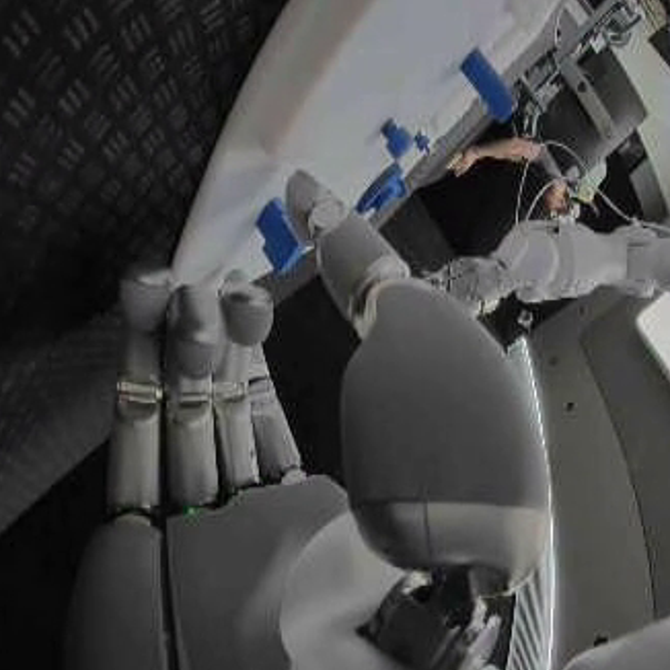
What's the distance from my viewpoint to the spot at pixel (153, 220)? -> ~7.5 centimetres.
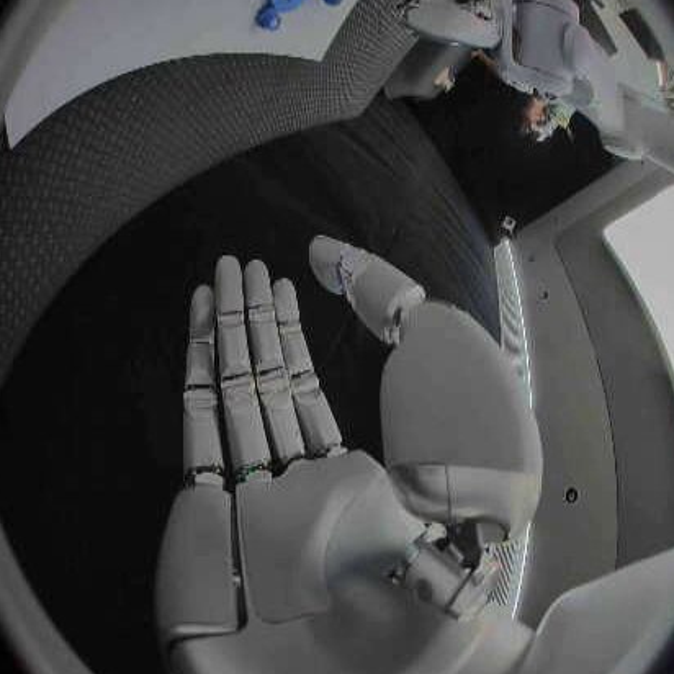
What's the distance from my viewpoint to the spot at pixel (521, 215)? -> ~199.3 centimetres.
